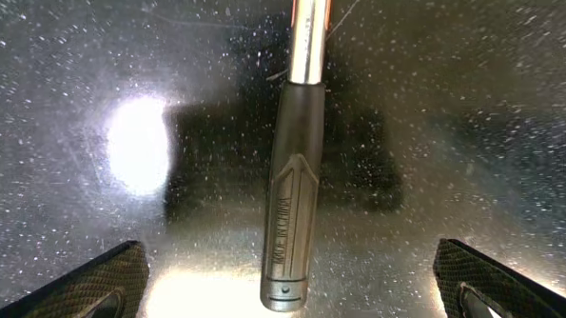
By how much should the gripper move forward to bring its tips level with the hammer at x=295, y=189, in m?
0.005

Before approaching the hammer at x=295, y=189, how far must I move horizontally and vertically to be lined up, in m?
0.001 to the right; 0.018 up

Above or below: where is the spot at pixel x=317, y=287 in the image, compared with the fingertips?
below

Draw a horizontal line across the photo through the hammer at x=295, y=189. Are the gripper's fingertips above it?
no

